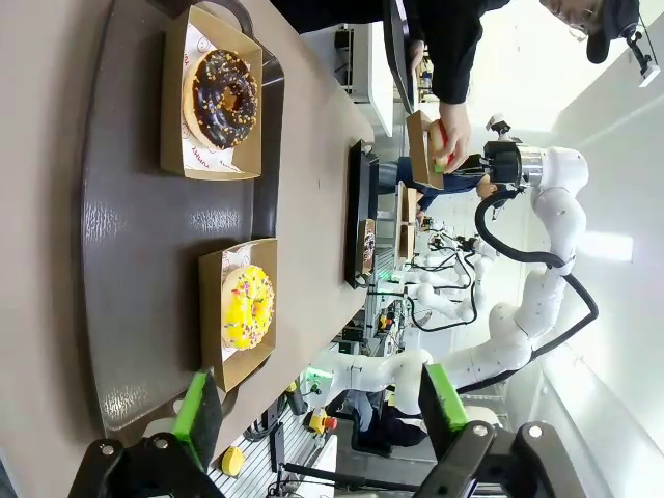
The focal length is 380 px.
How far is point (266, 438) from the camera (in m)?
0.874
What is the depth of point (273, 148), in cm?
44.5
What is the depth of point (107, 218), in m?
0.234
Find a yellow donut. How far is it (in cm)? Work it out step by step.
Pixel: (247, 295)
Edge pixels: (247, 267), (247, 348)
Size in the image = 348 − 267 = 81 px
Physical size ≈ 8.7 cm
Depth = focal length × physical size ÷ size in the image = 380 × 8.7 ÷ 81 = 40.8 cm
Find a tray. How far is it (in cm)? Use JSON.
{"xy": [150, 220], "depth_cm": 28.0}
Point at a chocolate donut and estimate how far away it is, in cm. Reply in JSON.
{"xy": [220, 101], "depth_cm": 30.0}
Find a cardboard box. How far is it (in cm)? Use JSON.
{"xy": [211, 272], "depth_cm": 33.3}
